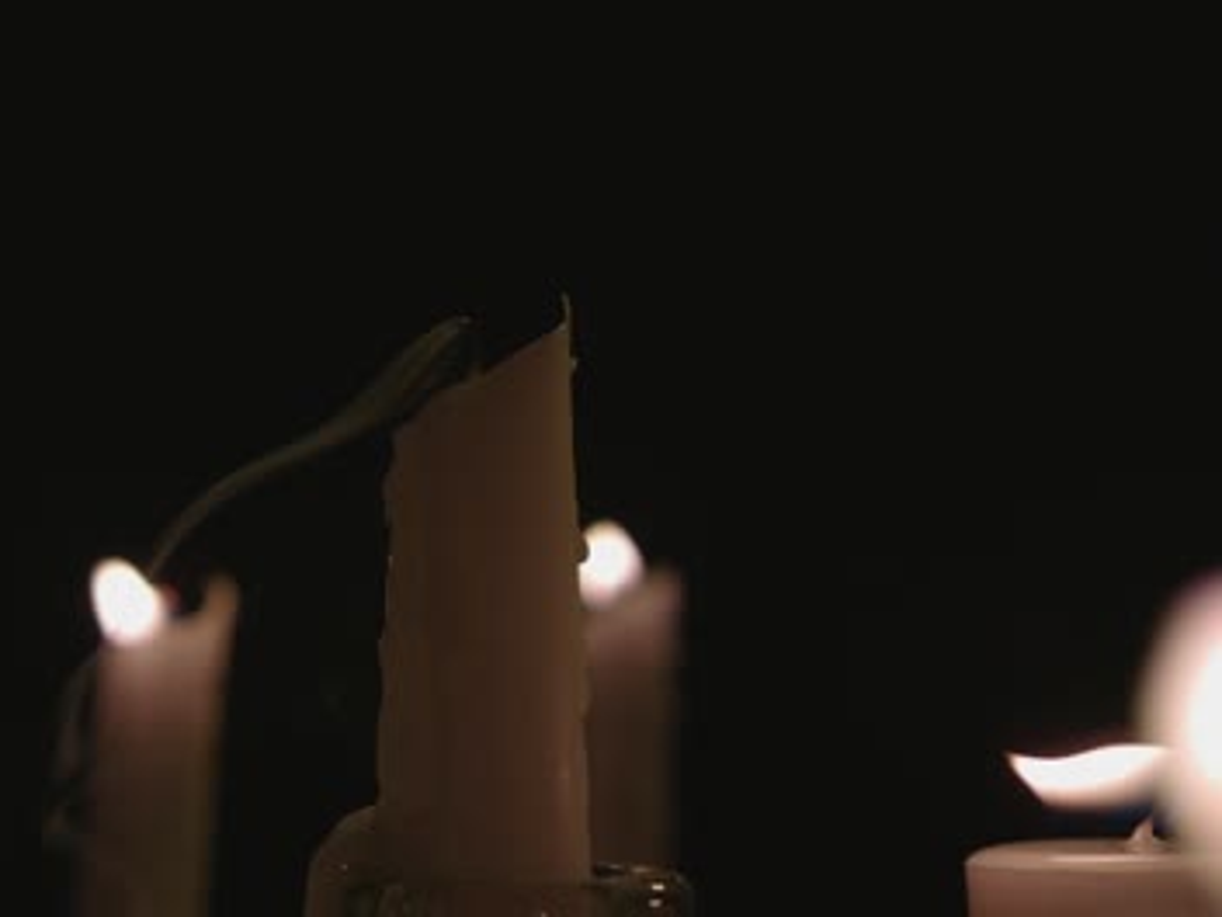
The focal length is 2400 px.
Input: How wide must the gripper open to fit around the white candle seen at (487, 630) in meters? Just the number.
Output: 0.023
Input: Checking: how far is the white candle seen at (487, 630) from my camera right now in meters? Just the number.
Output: 0.283
